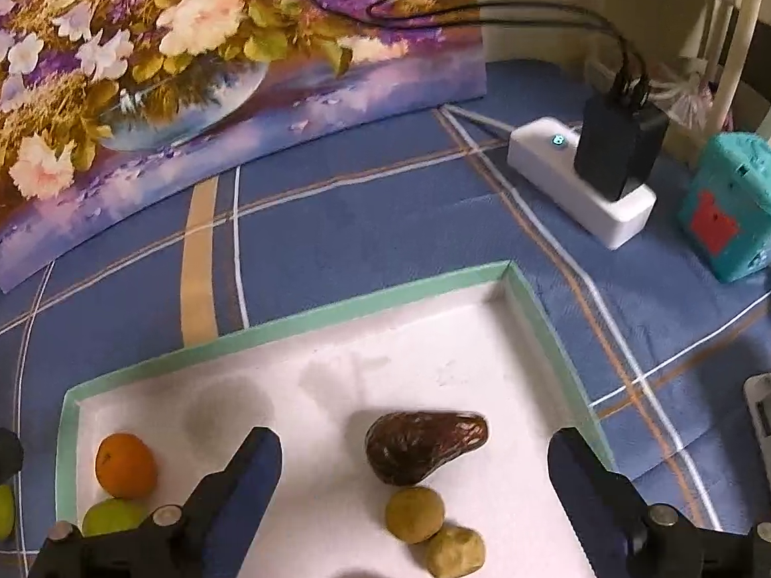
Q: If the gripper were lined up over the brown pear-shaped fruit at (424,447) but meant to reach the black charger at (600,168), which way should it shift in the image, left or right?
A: right
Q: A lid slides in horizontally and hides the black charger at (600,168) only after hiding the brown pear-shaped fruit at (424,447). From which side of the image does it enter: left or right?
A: left
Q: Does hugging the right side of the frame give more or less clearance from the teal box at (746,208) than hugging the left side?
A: less
